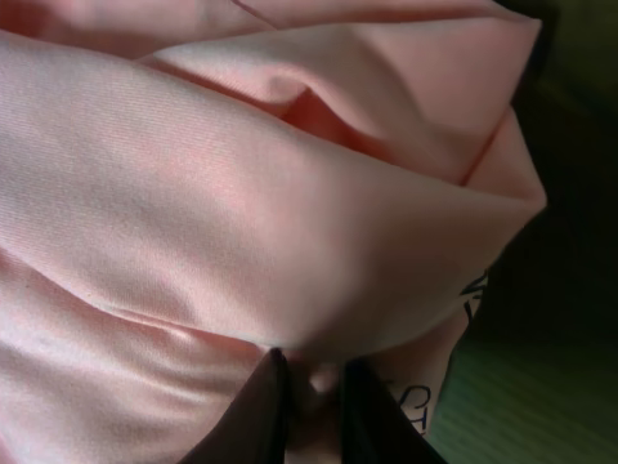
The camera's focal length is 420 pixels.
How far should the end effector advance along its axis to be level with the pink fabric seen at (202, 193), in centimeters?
1.4 centimeters.
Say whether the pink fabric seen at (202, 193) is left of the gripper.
Yep.
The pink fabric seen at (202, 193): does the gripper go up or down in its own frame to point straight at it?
Up.
